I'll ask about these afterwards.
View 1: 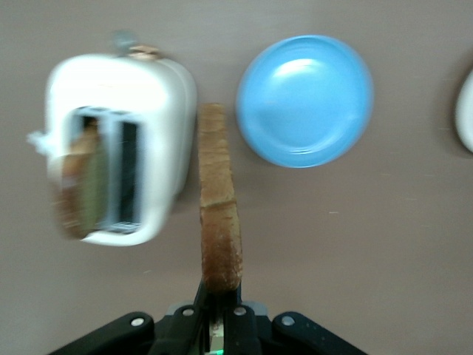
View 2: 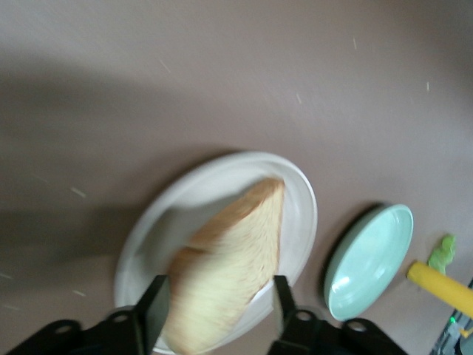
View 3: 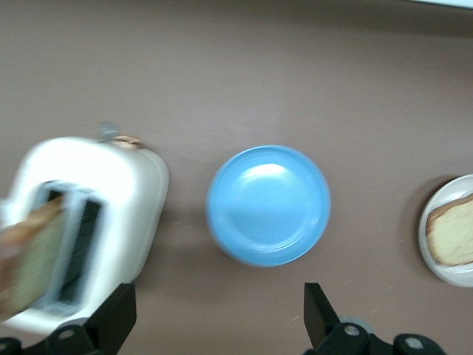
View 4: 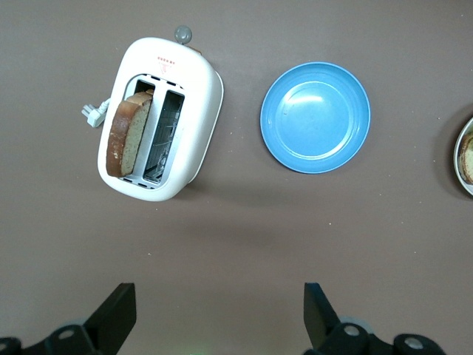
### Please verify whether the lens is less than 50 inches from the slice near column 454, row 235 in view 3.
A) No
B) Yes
B

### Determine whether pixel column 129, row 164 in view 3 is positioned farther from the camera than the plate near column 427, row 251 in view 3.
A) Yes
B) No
B

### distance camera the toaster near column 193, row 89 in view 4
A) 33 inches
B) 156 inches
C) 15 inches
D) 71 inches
C

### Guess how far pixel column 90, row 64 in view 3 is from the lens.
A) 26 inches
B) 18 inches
B

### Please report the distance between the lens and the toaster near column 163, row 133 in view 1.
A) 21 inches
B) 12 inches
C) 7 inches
B

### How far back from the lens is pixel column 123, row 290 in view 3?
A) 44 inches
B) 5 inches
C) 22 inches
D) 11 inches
B

